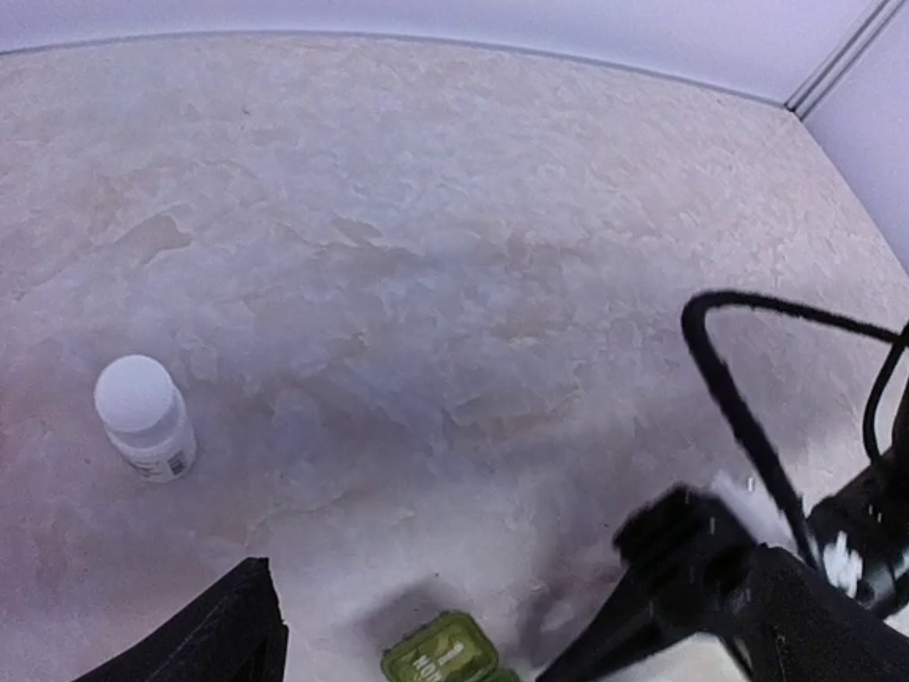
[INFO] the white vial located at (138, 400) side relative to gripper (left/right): Left.
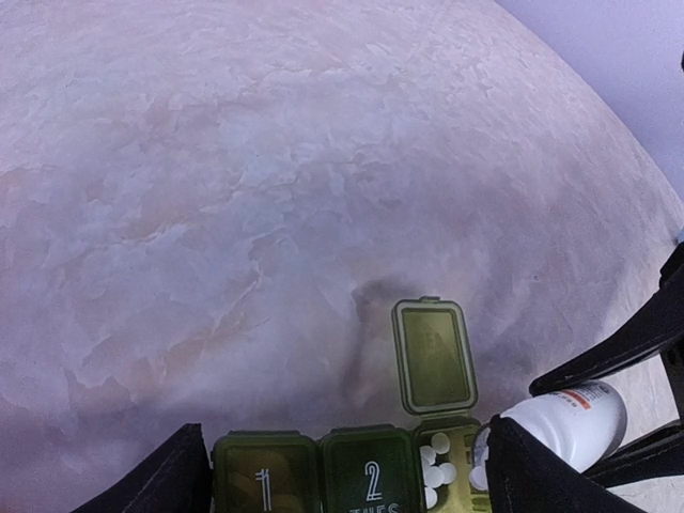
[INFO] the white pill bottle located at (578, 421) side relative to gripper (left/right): Right.
